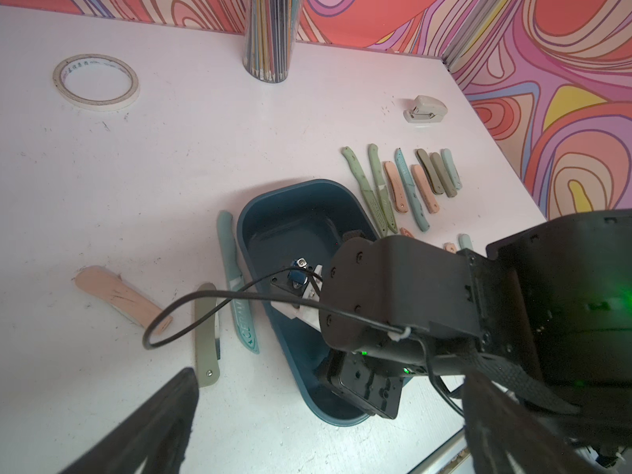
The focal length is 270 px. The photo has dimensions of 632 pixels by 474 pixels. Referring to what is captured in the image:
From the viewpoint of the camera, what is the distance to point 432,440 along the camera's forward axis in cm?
31.7

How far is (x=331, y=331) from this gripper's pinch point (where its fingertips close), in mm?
50

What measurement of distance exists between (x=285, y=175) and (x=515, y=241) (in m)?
0.32

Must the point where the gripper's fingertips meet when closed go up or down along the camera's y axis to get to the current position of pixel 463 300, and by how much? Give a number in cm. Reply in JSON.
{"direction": "up", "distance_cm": 2.1}

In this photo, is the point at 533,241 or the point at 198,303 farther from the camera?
the point at 198,303

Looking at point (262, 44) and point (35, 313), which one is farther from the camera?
point (262, 44)

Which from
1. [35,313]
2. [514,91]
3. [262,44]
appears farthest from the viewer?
[514,91]

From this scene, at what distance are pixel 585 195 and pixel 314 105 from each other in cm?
62.5

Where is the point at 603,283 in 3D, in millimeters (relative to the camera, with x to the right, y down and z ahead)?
(120, 18, 106)

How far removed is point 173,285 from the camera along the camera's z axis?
0.994 feet

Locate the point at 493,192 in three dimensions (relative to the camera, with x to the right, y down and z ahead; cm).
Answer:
(38.3, -9.1, 55.4)

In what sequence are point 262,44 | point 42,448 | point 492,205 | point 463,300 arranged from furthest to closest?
1. point 492,205
2. point 262,44
3. point 42,448
4. point 463,300

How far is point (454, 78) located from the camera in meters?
0.78

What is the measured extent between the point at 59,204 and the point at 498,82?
3.025 feet

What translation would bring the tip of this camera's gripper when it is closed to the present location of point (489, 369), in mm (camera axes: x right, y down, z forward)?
(75, 7, 22)

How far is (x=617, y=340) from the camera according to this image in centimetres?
10.2

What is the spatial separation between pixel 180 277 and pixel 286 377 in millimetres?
160

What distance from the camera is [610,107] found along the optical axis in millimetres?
506

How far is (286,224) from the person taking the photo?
0.37m

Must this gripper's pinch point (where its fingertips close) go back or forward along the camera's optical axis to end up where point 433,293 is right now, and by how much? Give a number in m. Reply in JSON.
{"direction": "forward", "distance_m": 0.023}

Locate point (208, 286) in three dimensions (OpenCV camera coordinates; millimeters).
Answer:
(-124, 53, 313)

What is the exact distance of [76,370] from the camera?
0.825 feet

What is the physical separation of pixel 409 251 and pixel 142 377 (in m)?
0.28

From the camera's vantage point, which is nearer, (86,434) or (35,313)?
(86,434)

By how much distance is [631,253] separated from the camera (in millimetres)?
104

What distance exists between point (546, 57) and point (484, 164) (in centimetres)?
27.3

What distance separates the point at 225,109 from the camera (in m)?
0.42
